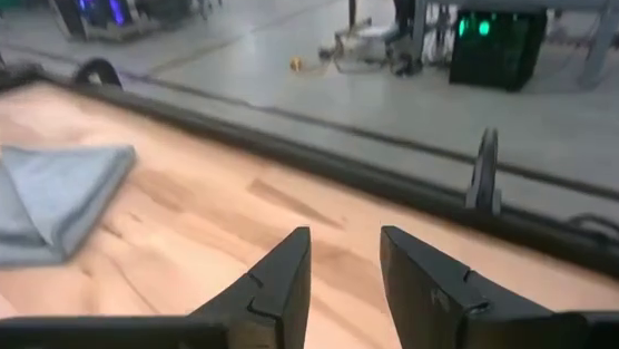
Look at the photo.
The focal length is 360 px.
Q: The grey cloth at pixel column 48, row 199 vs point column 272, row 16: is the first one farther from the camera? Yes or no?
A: No
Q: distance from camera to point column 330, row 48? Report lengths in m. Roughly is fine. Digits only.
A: 3.30
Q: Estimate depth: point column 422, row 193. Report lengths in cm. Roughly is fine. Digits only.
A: 29
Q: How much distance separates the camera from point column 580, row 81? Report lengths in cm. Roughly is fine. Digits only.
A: 234
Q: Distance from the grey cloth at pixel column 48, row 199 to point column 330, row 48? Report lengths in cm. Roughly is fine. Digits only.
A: 323
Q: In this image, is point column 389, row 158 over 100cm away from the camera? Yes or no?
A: Yes
